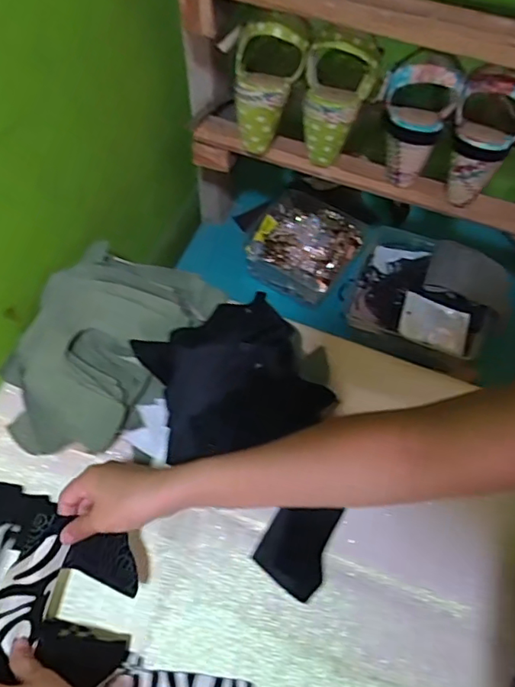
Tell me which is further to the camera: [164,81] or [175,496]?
[164,81]

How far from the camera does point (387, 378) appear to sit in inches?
24.42

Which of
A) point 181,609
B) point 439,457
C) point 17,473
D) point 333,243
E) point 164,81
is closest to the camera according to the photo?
point 439,457

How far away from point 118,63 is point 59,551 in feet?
1.864

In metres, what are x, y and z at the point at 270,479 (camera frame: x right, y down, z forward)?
(0.010, 0.107, 0.428)

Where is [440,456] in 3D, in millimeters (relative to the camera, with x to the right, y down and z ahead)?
(128, 78, 376)

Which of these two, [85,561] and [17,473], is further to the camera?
[17,473]

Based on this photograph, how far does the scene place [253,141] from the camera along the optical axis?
64.4 centimetres

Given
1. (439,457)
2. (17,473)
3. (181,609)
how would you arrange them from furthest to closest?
(17,473) > (181,609) > (439,457)

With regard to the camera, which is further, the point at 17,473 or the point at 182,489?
the point at 17,473

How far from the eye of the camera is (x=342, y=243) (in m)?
0.829

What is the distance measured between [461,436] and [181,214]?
2.052 feet

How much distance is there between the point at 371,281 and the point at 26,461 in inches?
21.00

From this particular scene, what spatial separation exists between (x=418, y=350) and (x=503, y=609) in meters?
0.349

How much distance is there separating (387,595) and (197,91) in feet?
2.124

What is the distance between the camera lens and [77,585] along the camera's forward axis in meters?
0.525

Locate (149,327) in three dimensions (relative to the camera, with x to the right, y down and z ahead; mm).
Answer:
(-119, -19, 597)

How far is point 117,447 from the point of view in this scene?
59.9 cm

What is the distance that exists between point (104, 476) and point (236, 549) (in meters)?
0.165

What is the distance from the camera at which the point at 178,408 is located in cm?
55.1

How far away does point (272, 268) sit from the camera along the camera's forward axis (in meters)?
0.815

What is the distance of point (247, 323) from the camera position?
60.5 cm

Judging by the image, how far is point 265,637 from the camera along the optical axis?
512mm
